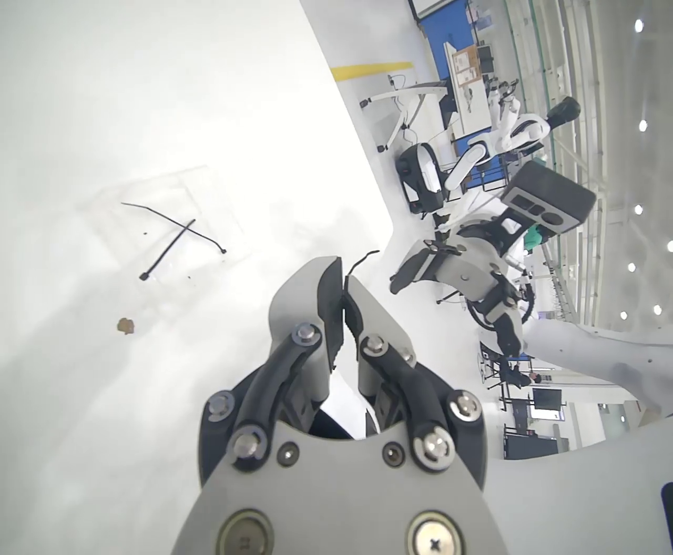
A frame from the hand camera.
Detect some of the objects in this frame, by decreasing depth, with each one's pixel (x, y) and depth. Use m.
- black monitor: [543, 399], 4.686 m
- white desk: [423, 8], 3.861 m
- white desk: [474, 115], 1.938 m
- cardboard box: [466, 62], 1.686 m
- white desk: [166, 166], 0.236 m
- brown crumpled piece: [126, 326], 0.198 m

